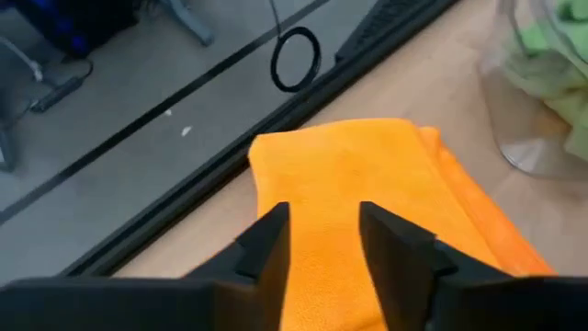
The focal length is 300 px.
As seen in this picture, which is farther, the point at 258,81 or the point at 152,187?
the point at 258,81

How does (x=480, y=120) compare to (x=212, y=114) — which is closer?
(x=480, y=120)

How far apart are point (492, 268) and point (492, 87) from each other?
28.4 centimetres

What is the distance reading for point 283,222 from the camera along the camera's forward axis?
0.088 meters

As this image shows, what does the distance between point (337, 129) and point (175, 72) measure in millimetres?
1636

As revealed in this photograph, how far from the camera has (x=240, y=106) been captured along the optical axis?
4.768 ft

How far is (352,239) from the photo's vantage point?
0.186 meters

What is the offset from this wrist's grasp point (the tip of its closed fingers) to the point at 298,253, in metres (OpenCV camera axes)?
(-0.009, 0.033, 0.072)

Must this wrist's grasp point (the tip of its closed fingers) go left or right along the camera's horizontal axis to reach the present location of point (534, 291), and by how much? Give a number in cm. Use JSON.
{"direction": "right", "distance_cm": 1.8}

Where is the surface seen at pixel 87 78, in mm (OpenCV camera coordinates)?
(-1214, -524, 1713)

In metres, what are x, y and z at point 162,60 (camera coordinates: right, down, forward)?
(-0.779, -0.629, 1.715)

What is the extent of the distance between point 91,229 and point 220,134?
65.7 centimetres

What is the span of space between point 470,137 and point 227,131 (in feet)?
4.010

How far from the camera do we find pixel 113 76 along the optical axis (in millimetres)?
1690

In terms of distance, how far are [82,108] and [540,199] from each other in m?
1.943

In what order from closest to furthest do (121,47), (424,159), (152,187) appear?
(424,159)
(152,187)
(121,47)

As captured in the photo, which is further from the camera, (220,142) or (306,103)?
(220,142)

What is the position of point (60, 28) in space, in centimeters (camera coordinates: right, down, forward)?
(-131.0, -77.4, 163.1)

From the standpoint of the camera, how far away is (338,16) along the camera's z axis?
5.698ft

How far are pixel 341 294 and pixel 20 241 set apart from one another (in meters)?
1.584

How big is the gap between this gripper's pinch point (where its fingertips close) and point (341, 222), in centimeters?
8.8

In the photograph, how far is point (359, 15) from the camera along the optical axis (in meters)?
1.718

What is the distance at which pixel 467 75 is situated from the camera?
0.304 meters

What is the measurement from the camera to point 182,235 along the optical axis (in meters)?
0.255

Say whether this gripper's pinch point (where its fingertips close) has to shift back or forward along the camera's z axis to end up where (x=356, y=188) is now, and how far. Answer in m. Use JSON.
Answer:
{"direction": "forward", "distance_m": 0.105}

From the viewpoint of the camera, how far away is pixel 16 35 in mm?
1720

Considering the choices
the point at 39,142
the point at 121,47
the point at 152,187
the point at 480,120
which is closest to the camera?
the point at 480,120
